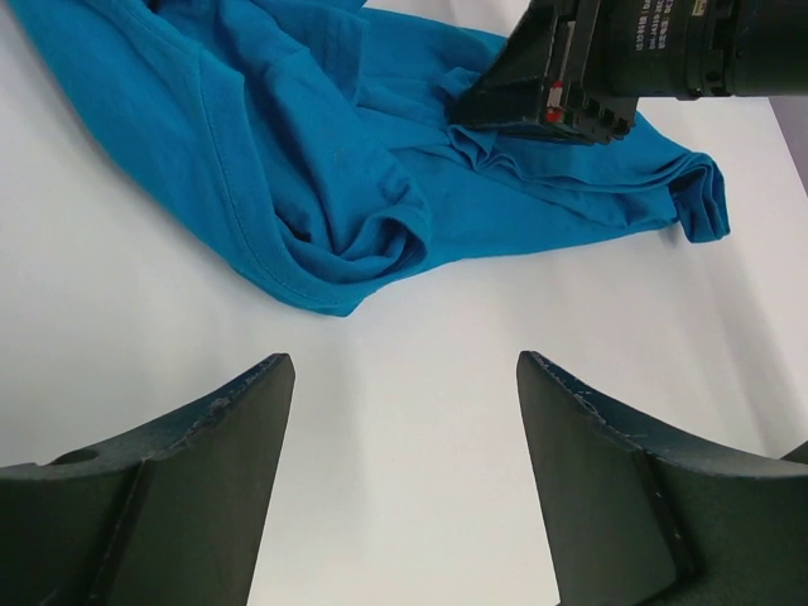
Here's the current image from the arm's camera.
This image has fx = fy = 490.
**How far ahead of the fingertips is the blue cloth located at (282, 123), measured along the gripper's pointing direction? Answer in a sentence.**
Along the tool axis, the blue cloth located at (282, 123) sits beyond the tool tip by 0.127 meters.

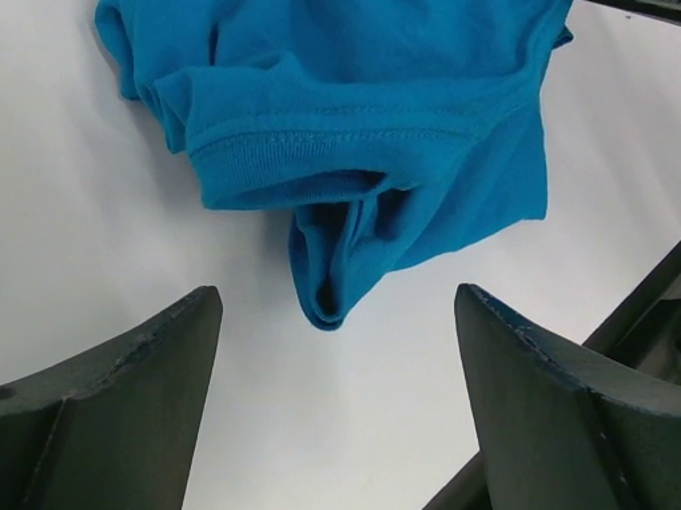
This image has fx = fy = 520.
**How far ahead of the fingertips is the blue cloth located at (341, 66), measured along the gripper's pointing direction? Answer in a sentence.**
Along the tool axis, the blue cloth located at (341, 66) sits beyond the tool tip by 0.075 meters.

